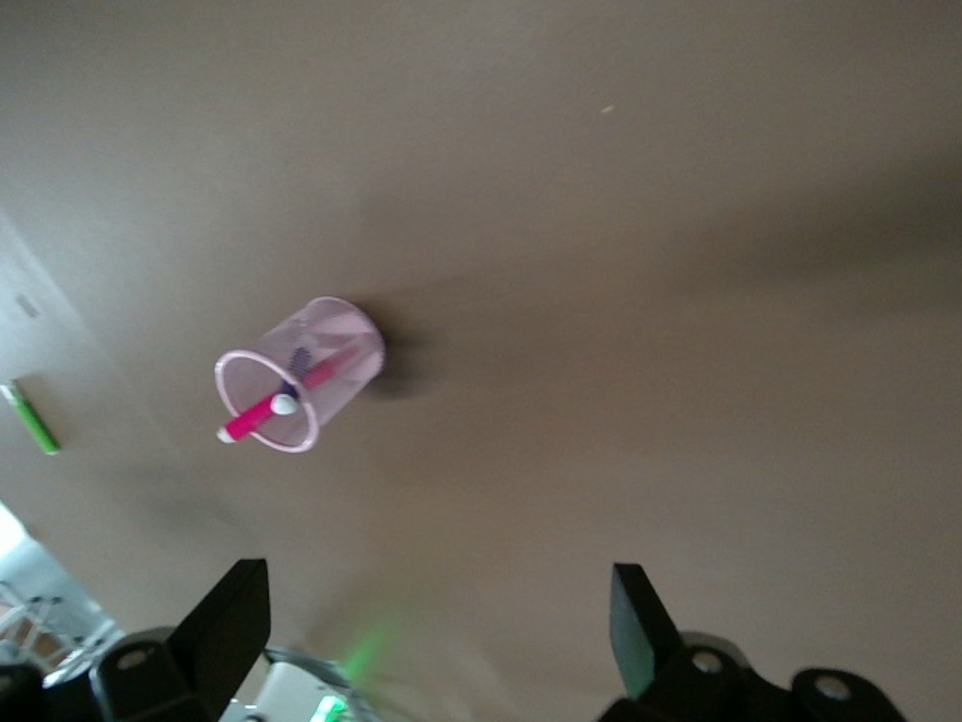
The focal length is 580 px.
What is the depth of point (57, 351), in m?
0.728
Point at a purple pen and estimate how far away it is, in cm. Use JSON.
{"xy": [301, 363], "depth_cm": 42.0}
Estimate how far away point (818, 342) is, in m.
0.332
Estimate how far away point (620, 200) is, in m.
0.337
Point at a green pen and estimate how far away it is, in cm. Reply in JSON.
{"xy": [29, 417], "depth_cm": 85.8}
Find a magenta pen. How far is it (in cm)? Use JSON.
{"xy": [259, 417], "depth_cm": 42.9}
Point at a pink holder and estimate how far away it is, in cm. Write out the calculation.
Position in the image: (335, 349)
Edge pixels: (266, 332), (323, 424)
Size in pixels = √((323 - 266)² + (424 - 332)²) = 108 px
Physical size ≈ 8.0 cm
Depth = focal length · physical size / size in pixels = 580 · 8.0 / 108 = 43.0 cm
